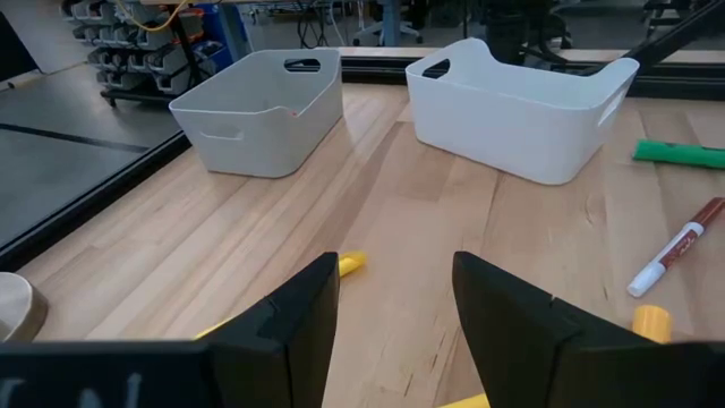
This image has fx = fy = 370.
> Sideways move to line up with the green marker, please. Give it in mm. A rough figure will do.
Around 291 millimeters to the right.
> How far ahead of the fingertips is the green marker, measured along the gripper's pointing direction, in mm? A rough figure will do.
238 millimeters or so.
